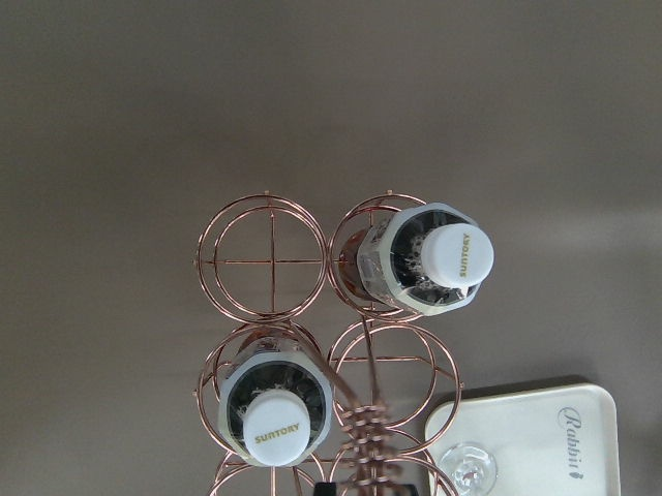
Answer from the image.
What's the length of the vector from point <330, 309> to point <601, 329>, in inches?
~12 in

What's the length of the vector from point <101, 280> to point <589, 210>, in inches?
~21 in

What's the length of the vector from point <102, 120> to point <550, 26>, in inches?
~18 in

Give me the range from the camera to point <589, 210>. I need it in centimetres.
~53 cm

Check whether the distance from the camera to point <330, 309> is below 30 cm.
no

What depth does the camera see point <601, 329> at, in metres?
~0.54 m

